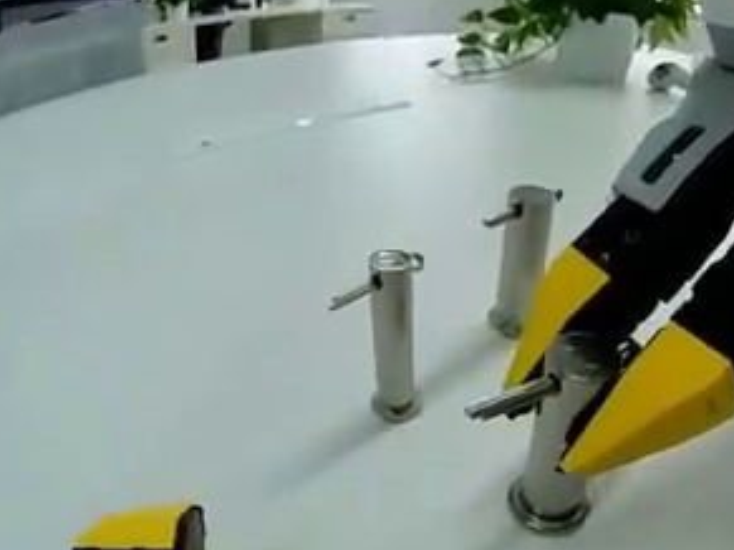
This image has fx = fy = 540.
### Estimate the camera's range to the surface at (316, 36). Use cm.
308.7 cm

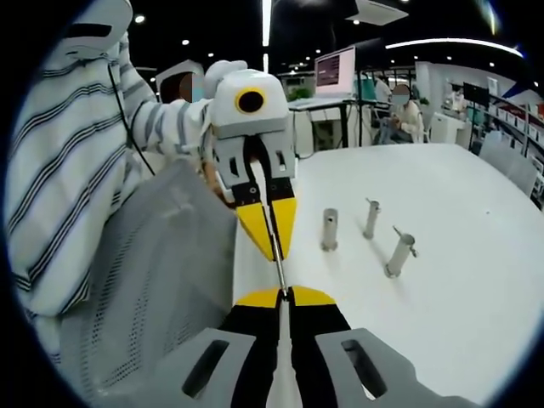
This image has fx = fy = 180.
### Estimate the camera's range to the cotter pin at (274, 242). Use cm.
13.5 cm

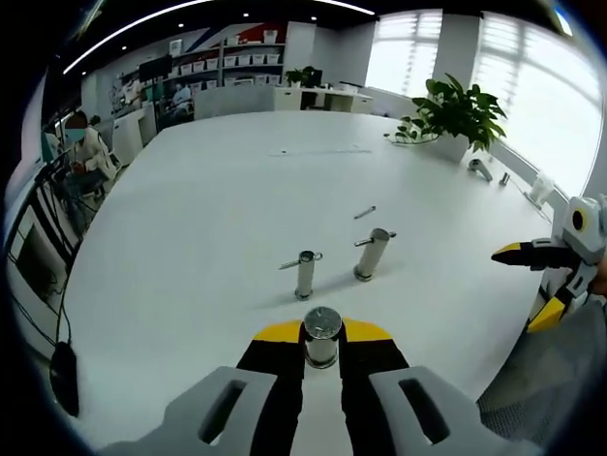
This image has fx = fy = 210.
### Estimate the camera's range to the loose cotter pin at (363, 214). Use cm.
31.7 cm

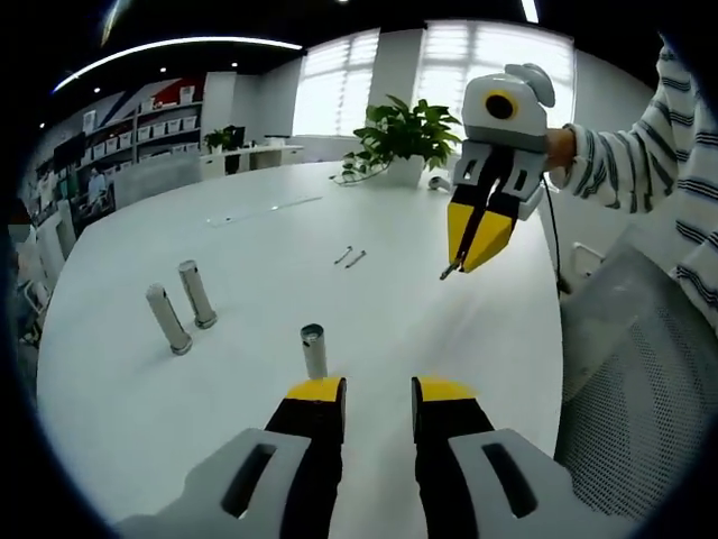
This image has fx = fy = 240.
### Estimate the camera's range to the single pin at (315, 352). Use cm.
13.0 cm

